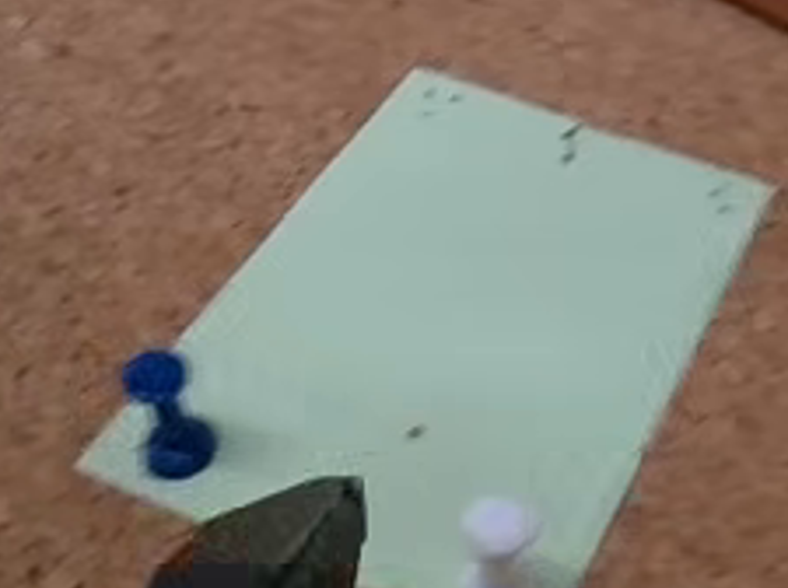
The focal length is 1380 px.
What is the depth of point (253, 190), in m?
0.165
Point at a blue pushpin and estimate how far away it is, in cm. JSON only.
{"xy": [183, 446], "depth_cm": 13.6}
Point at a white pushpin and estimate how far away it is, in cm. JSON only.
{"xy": [502, 533], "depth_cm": 12.2}
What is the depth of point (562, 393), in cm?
14.7
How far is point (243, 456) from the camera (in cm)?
13.9
